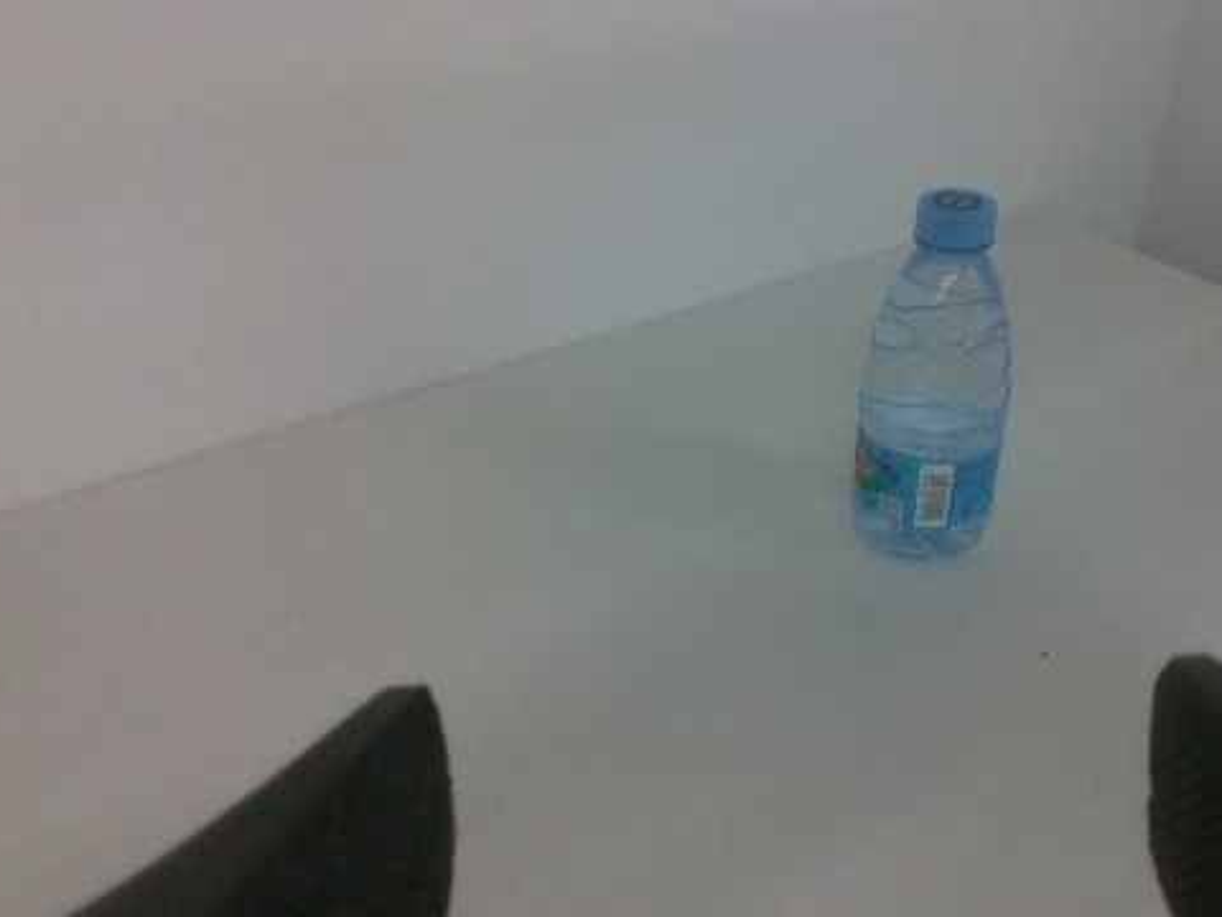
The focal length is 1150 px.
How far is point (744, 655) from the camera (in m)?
0.486
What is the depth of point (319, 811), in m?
0.089
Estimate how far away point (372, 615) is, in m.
0.511
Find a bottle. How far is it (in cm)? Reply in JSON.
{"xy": [935, 393], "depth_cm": 47.6}
